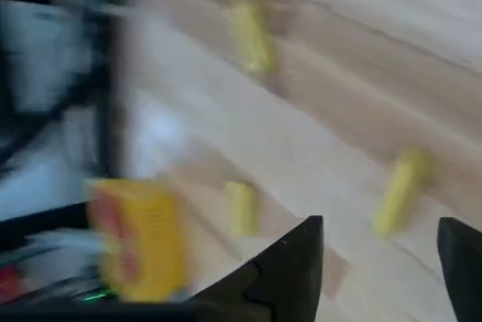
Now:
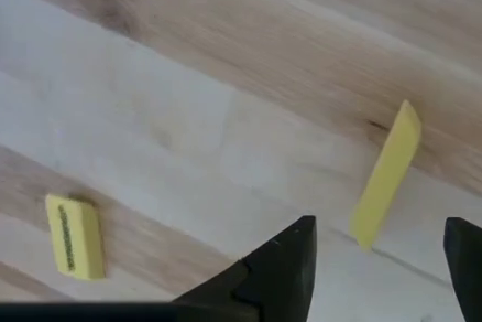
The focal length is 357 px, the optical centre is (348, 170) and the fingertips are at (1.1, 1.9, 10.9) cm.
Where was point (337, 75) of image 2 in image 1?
[383, 130]
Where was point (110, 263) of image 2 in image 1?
[257, 229]
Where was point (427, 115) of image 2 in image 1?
[431, 160]
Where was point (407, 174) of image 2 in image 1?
[410, 191]
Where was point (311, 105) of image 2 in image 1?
[369, 146]
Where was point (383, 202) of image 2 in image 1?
[395, 208]
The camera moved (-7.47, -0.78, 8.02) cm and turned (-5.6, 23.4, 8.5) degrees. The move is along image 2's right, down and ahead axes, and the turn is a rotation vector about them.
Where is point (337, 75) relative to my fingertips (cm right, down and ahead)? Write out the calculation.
Match in image 1: (383, 130)
Lens distortion: small
Without the rotation = (383, 130) rotated by (5.6, -23.4, -8.5) degrees = (223, 97)
Disparity in x = 223 - 337 = -114 px
Pixels from centre = 223 - 348 = -125 px
Depth = (focal length · move right - pixels from centre · move ahead) / disparity = (357 · (-7.47) - (-125) · 8.02) / (-114) = (-2666.79 - (-1002.5)) / (-114) = -1664.29 / (-114) = 14.6 cm
Right of the camera = (x - centre x) · depth / focal length = (337 - 348) · 14.6 / 357 = -0.4 cm
Down from the camera = (y - centre y) · depth / focal length = (75 - 170) · 14.6 / 357 = -3.9 cm
From the fingertips = (right, down, depth) - fingertips = (-0.4, -3.9, 14.6) - (1.1, 1.9, 10.9) = (-1.5, -5.8, 3.7) cm
Between the fingers? no
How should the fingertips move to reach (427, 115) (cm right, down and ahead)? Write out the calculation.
Match in image 1: (431, 160)
Lens distortion: small
Without the rotation = (431, 160) rotated by (5.6, -23.4, -8.5) degrees = (278, 124)
Disparity in x = 278 - 427 = -149 px
Pixels from centre = 278 - 348 = -70 px
Depth = (focal length · move right - pixels from centre · move ahead) / disparity = (357 · (-7.47) - (-70) · 8.02) / (-149) = (-2666.79 - (-561.4)) / (-149) = -2105.39 / (-149) = 14.1 cm
Right of the camera = (x - centre x) · depth / focal length = (427 - 348) · 14.1 / 357 = 3.1 cm
Down from the camera = (y - centre y) · depth / focal length = (115 - 170) · 14.1 / 357 = -2.2 cm
From the fingertips = (right, down, depth) - fingertips = (3.1, -2.2, 14.1) - (1.1, 1.9, 10.9) = (2.0, -4.1, 3.2) cm
Between the fingers? no
